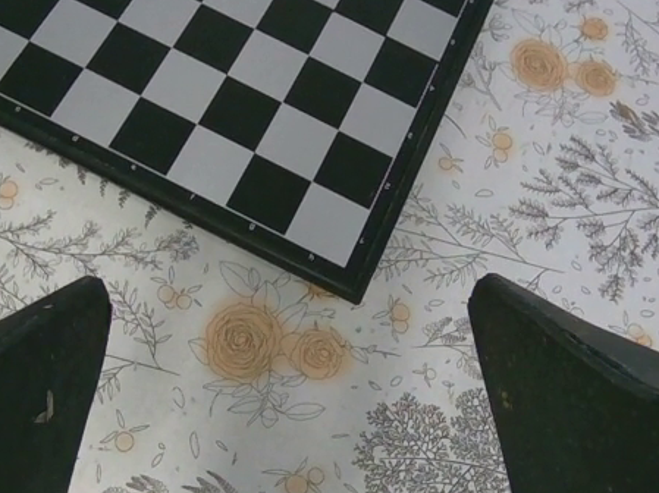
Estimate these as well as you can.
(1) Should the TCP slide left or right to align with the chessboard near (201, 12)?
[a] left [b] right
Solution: [a]
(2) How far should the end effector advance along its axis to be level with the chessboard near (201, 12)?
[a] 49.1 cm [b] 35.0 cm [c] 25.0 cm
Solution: [c]
